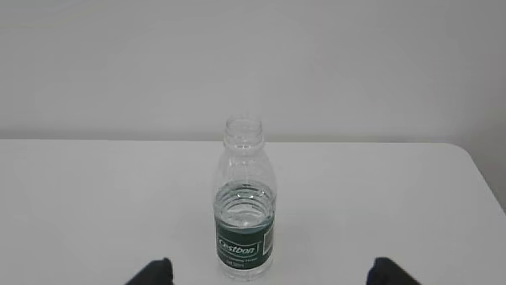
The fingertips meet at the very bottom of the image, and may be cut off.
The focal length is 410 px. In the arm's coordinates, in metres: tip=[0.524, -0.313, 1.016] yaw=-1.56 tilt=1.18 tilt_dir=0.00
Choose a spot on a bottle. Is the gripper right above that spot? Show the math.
Bottle: at (245, 211)
Going straight down, the gripper lands: below the image
Offset right in the image ≈ -0.010 m
Offset up in the image ≈ 0.173 m
Image right, in the arm's axes = (cos(yaw), sin(yaw)) = (cos(-1.56), sin(-1.56)) = (0.011, -1.000)
Image up, in the arm's axes = (-sin(yaw), cos(yaw)) = (1.000, 0.011)
Move = offset right * image right + offset up * image up = -0.010 * (0.011, -1.000) + 0.173 * (1.000, 0.011) = (0.173, 0.012) m
Goal = tip + move = (0.524, -0.313) + (0.173, 0.012) = (0.697, -0.301) m
Length of the move = sqrt(0.173^2 + 0.012^2) = 0.173 m
Lined up (within 0.02 m)? 0.173 >= 0.02, so no
